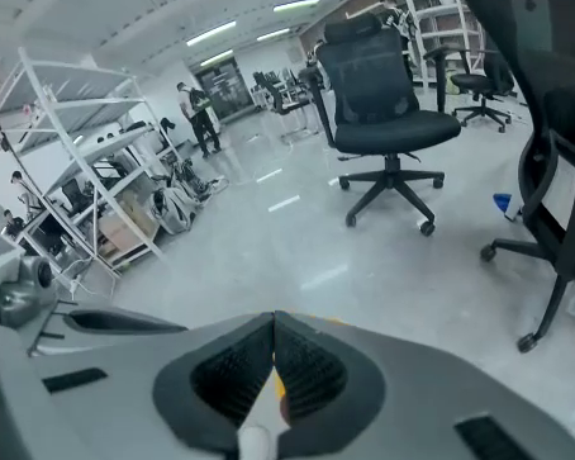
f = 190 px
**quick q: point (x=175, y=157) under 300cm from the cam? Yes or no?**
yes

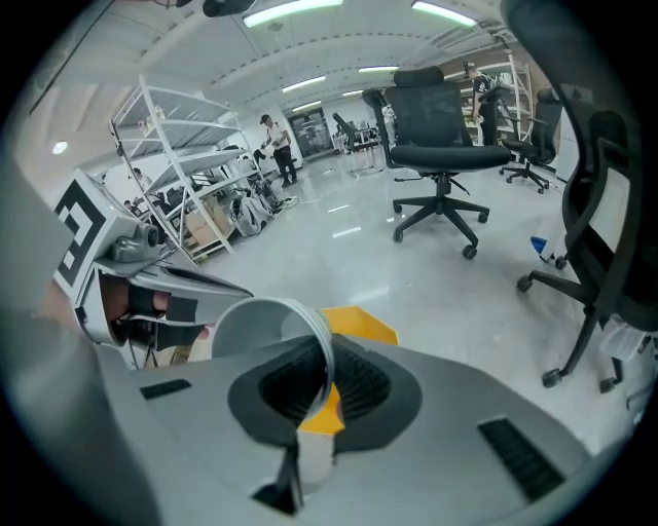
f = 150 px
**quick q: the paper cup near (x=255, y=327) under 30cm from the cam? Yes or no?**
yes

